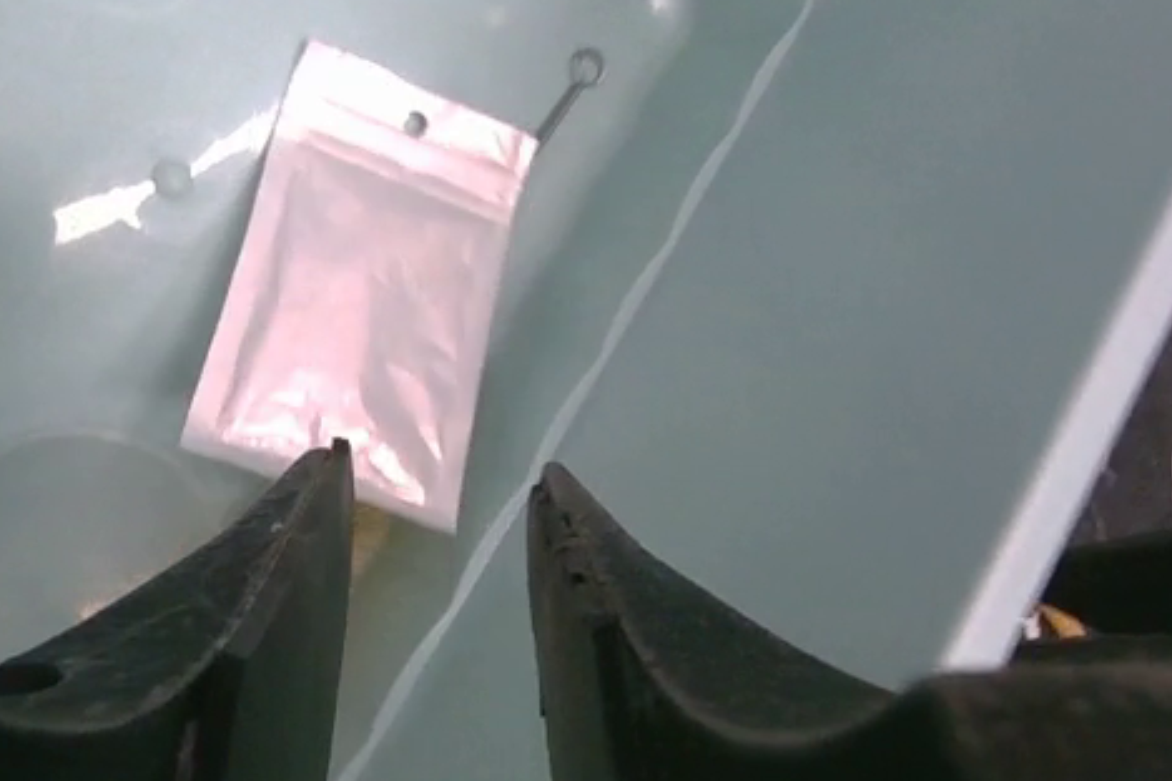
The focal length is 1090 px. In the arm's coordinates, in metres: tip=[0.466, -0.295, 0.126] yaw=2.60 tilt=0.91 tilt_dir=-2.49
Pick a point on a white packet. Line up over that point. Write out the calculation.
White packet: pixel (355, 325)
Where the gripper would land: (284, 409)
Gap right in the picture ≈ 0.016 m
Gap up in the picture ≈ 0.016 m
Picture right, in the arm's axes = (cos(yaw), sin(yaw)) = (cos(2.60), sin(2.60)) = (-0.857, 0.516)
Picture up, in the arm's axes = (-sin(yaw), cos(yaw)) = (-0.516, -0.857)
Move = gap right × picture right + gap up × picture up = 0.016 × (-0.857, 0.516) + 0.016 × (-0.516, -0.857) = (-0.022, -0.005) m
Target = tip + move = (0.466, -0.295) + (-0.022, -0.005) = (0.444, -0.300) m
Length of the move = √((-0.022)² + (-0.005)²) = 0.023 m
Already lined up (within 0.02 m)? 0.023 ≥ 0.02, so no
